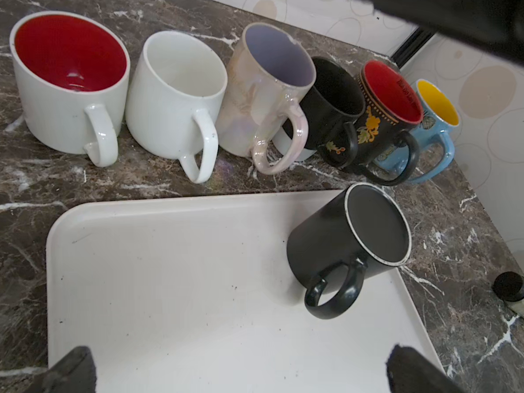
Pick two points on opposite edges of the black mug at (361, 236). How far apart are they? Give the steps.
Actual size ≈ 12.1 cm
Endpoints: (301, 284), (398, 208)
Apparent size = sqrt((398 - 301)^2 + (284 - 208)^2) = 123 px
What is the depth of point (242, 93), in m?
0.30
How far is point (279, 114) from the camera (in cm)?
30.6
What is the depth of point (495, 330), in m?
0.44
